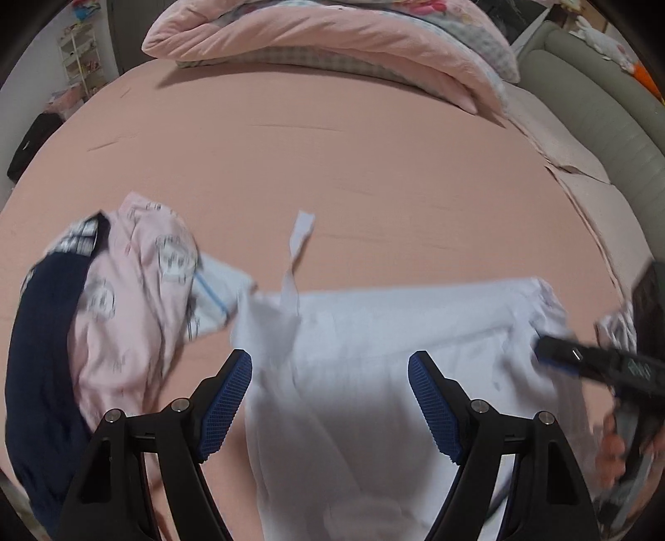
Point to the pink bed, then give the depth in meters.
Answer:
[374,174], 0.258 meters

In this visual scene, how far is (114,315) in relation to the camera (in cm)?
12.4

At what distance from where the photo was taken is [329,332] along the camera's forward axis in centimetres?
17.0

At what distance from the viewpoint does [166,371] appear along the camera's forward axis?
13.6cm

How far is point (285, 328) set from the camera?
6.50 inches

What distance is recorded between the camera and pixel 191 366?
14.8cm

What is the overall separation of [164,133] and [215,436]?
1.292ft

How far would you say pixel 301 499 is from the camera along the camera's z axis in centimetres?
11.5

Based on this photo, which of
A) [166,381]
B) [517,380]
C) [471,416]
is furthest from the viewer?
[517,380]

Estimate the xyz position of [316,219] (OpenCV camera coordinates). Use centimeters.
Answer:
(-1.0, -5.6, 22.0)

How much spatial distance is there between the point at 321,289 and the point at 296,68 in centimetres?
55.3

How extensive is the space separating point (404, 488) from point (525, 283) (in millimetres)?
230

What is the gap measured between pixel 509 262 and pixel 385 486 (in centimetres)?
24.9

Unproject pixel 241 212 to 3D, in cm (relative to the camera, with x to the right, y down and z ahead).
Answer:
(-7.8, -6.4, 21.5)

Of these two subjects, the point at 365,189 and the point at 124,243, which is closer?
the point at 124,243

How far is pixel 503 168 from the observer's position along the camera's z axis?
329mm

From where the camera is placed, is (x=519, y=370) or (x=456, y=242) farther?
(x=456, y=242)

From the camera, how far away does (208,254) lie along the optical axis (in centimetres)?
19.2
